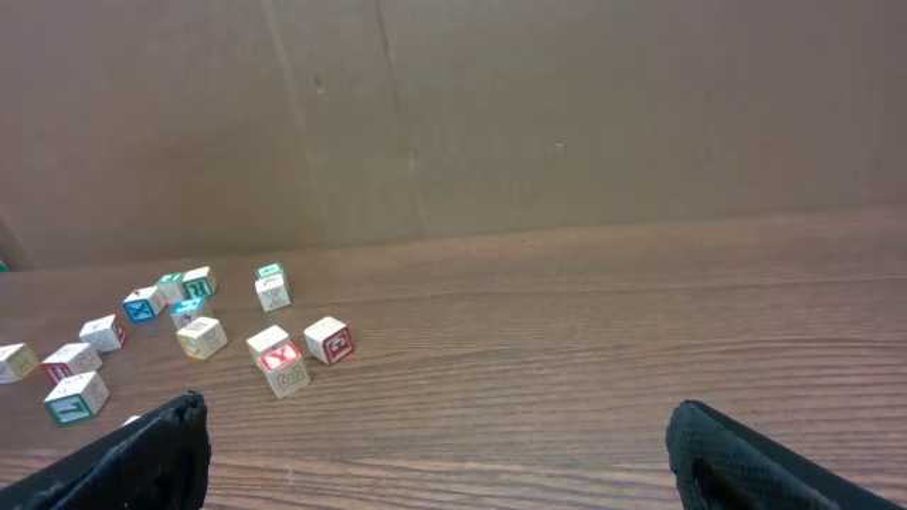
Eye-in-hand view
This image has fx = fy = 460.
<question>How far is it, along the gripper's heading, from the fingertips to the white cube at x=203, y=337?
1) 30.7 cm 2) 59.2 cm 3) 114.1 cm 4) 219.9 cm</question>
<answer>1)</answer>
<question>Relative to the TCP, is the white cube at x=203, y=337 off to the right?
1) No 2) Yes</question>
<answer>1)</answer>
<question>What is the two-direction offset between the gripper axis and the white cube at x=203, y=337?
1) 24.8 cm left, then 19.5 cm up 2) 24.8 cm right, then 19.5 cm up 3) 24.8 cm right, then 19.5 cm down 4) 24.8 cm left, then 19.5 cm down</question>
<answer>4)</answer>
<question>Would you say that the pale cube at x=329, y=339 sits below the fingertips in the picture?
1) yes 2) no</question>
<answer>2)</answer>
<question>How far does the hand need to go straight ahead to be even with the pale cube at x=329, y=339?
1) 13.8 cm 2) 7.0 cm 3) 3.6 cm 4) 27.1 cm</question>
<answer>4)</answer>
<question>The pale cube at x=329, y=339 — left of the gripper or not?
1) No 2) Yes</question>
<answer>2)</answer>
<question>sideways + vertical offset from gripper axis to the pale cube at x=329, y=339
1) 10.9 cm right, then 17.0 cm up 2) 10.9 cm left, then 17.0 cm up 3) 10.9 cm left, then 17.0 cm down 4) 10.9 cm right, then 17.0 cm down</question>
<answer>3)</answer>
